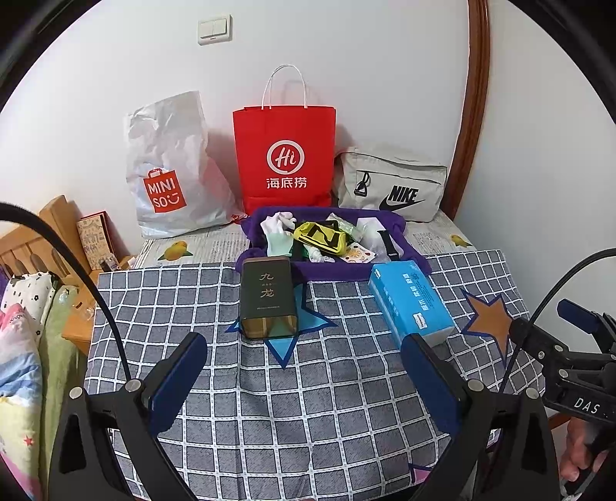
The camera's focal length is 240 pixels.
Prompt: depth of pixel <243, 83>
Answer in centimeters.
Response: 46.2

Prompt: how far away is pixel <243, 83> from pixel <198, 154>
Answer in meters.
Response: 0.261

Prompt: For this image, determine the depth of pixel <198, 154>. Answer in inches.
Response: 16.0

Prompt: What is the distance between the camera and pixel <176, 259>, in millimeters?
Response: 466

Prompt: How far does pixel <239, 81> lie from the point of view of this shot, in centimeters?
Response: 45.5

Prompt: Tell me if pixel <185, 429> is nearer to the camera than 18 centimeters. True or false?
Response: false

